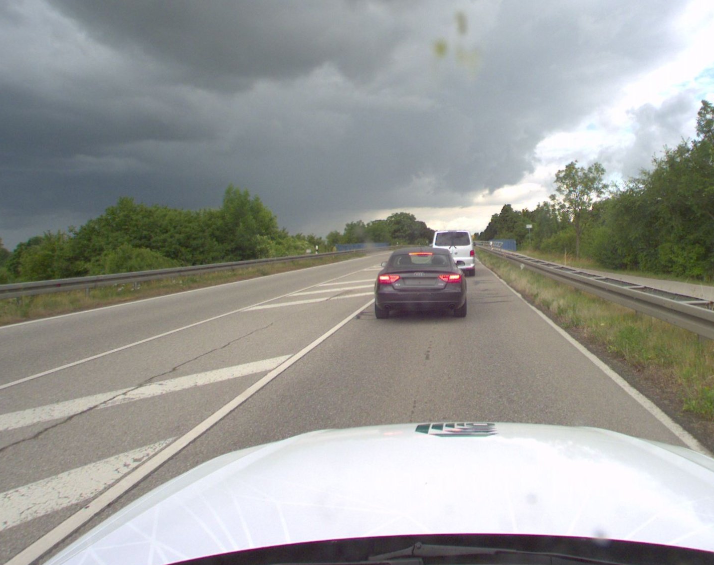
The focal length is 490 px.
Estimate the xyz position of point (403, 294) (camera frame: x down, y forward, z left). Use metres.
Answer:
(0.21, 8.90, -0.90)

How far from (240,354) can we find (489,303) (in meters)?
6.29

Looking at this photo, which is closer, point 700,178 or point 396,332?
point 396,332

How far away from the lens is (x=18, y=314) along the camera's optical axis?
11.9 metres

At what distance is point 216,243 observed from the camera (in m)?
29.9

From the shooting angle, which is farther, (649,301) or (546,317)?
(546,317)

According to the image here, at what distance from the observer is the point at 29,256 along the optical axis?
4707 cm

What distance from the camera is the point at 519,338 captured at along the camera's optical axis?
727 cm

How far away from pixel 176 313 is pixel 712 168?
15.2 m

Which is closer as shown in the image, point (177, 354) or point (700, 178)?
point (177, 354)

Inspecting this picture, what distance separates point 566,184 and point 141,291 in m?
22.9

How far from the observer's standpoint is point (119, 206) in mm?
31292

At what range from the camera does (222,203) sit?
104 feet

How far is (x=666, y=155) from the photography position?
15.7 m

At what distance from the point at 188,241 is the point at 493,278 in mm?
18265

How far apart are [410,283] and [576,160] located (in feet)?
83.7

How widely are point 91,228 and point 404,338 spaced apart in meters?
27.3

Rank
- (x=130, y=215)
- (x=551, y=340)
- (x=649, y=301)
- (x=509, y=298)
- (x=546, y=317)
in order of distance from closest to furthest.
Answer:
(x=649, y=301)
(x=551, y=340)
(x=546, y=317)
(x=509, y=298)
(x=130, y=215)

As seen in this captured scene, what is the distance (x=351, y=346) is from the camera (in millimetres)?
7474

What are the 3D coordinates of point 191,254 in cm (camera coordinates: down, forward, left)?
(-163, 2901, 876)

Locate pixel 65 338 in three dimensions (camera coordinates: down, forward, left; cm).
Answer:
(87, 937, 474)

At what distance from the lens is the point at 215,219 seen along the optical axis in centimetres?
3237

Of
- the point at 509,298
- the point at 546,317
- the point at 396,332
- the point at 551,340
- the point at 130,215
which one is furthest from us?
the point at 130,215
